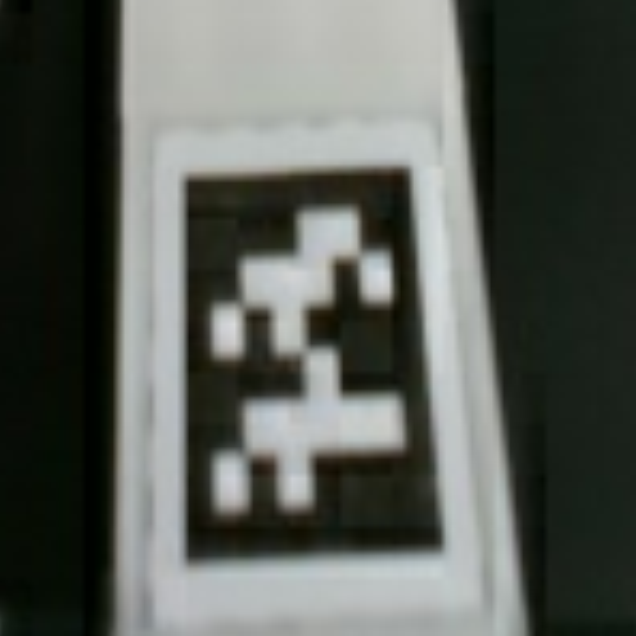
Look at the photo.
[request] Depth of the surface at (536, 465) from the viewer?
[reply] 11.8 cm.
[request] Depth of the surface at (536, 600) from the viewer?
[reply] 11.4 cm.
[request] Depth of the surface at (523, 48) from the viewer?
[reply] 13.5 cm.
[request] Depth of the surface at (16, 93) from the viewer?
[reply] 12.8 cm.
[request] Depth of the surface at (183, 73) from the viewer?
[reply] 8.6 cm.
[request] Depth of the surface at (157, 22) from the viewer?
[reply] 8.8 cm.
